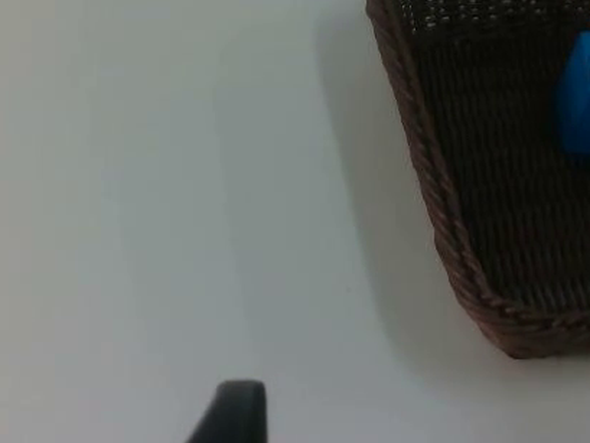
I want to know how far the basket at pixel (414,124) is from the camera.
Around 45.7 cm.
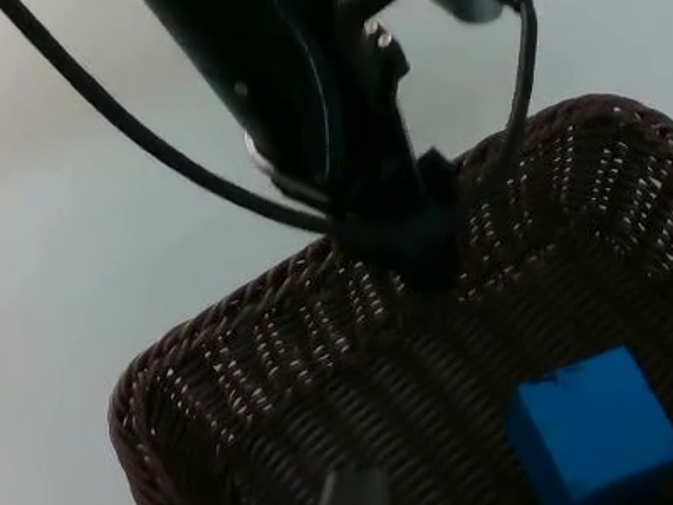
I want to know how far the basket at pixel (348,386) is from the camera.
Around 48.6 cm.
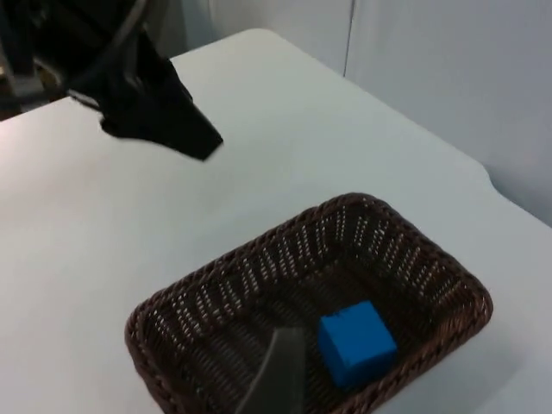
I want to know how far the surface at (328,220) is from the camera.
Around 55.8 cm.
